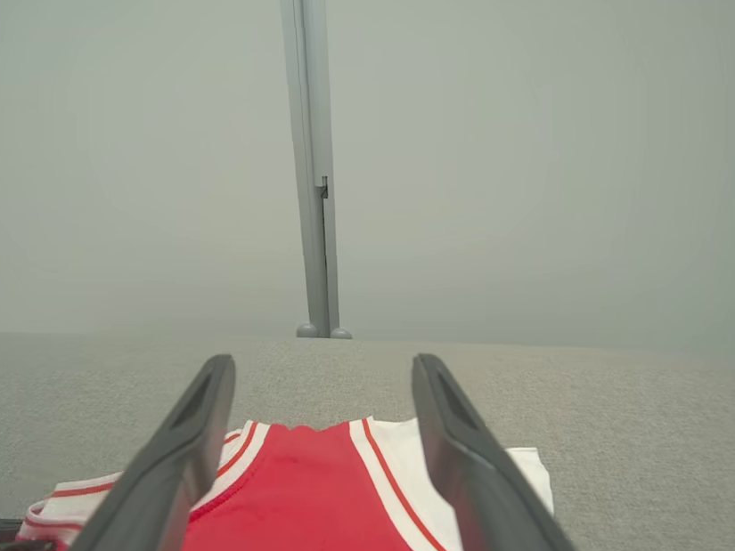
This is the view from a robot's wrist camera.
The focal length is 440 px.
At what distance from the camera does point (x=713, y=268) appear? A rough figure will do.
=> 26 in
Locate the jersey and estimate the distance from the camera (inches).
=> (x=297, y=523), 9 in
